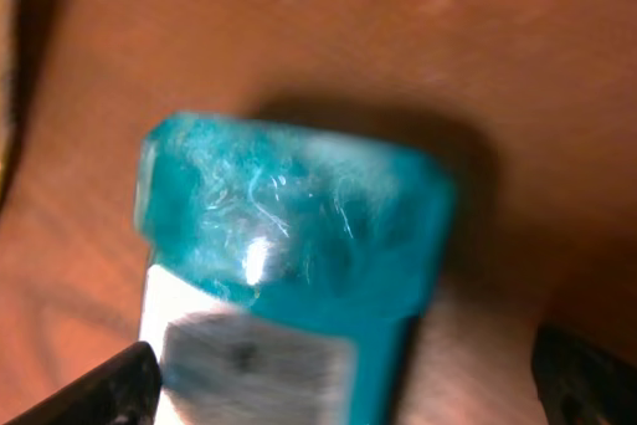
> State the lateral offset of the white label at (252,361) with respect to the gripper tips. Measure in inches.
Left 0.7 in
